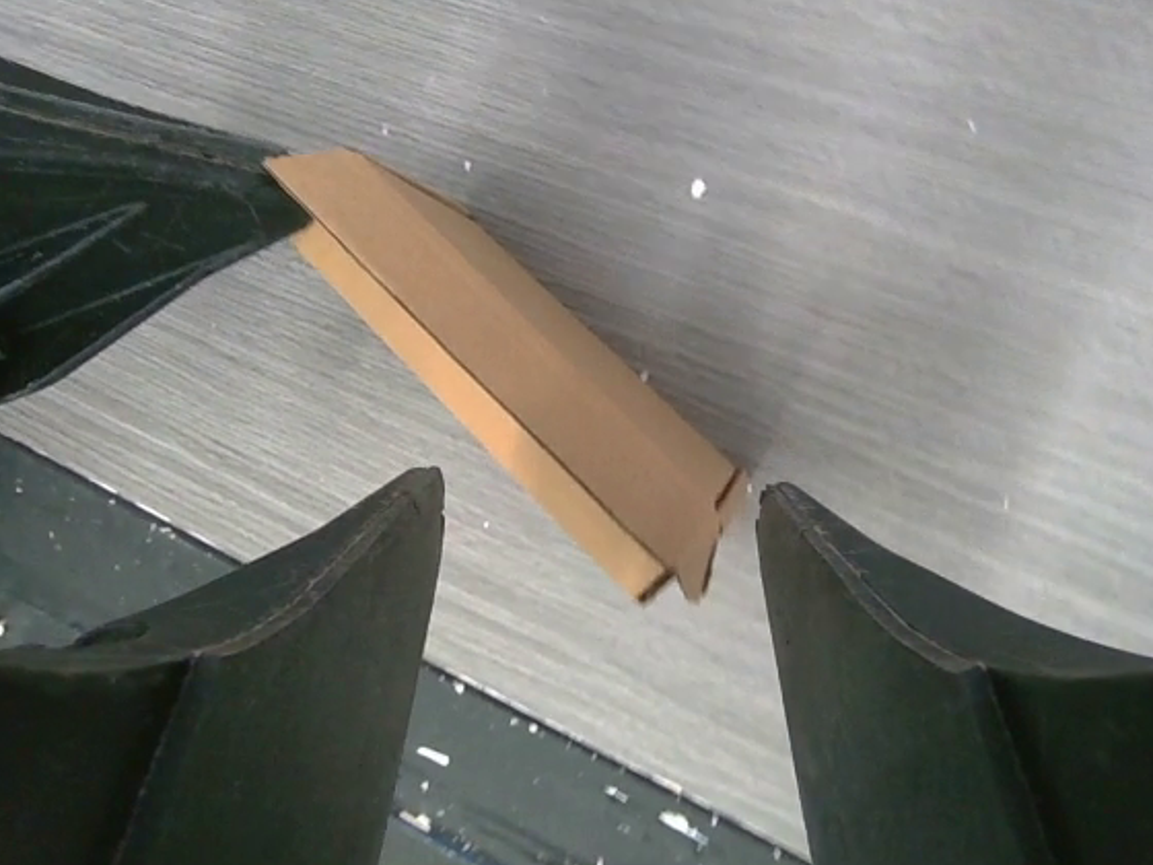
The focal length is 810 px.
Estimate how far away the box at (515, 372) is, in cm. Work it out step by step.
True size ~ 13.5 cm
Opposite edges: (284, 156), (711, 556)
Size in the image = sqrt((711 - 284)**2 + (556 - 156)**2) = 585 px
Distance = focal length * true size / size in the image = 810 * 13.5 / 585 = 18.7 cm
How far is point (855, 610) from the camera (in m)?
0.094
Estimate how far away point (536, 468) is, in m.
0.180
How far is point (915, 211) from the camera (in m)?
0.239
